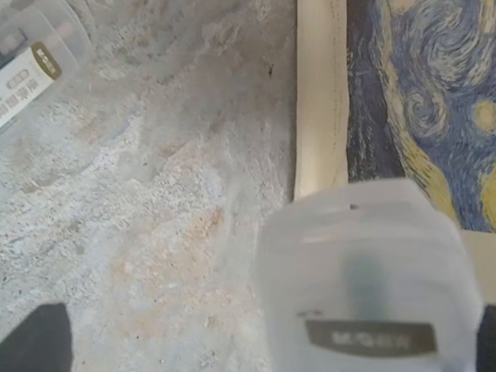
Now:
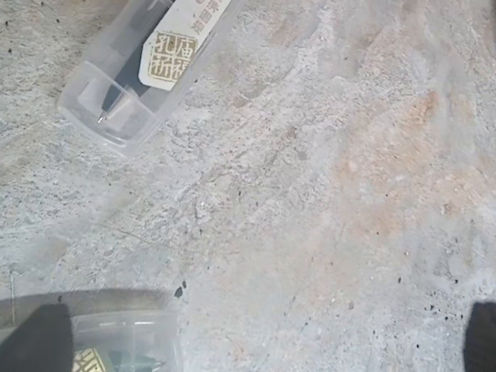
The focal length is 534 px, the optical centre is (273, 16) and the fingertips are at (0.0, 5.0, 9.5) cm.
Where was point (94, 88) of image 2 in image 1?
out of view
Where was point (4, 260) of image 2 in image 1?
out of view
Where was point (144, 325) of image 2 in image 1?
out of view
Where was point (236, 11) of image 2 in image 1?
[47, 101]
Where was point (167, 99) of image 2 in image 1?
out of view
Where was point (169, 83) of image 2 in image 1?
out of view
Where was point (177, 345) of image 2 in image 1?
out of view
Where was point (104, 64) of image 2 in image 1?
out of view
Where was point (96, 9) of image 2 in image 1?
out of view
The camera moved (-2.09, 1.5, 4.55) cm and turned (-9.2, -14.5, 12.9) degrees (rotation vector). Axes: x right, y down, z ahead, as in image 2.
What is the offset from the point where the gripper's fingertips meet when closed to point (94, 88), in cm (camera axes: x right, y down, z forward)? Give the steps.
Same point in image 1: out of view, so can't triangulate
Depth by eye ≈ 22.8 cm
Right of the camera ≈ -7.6 cm
Down from the camera ≈ 2.8 cm
From the fingertips = (right, down, depth) - fingertips = (-7.6, 2.8, 22.8) - (0.0, 5.0, 9.5) = (-7.6, -2.2, 13.3) cm
Would closing now pinch that exact spot? no
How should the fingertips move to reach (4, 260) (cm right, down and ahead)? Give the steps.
Same point in image 1: out of view, so can't triangulate
Depth by eye ≈ 21.6 cm
Right of the camera ≈ -10.8 cm
Down from the camera ≈ 9.2 cm
From the fingertips = (right, down, depth) - fingertips = (-10.8, 9.2, 21.6) - (0.0, 5.0, 9.5) = (-10.8, 4.2, 12.1) cm
Would closing now pinch that exact spot? no
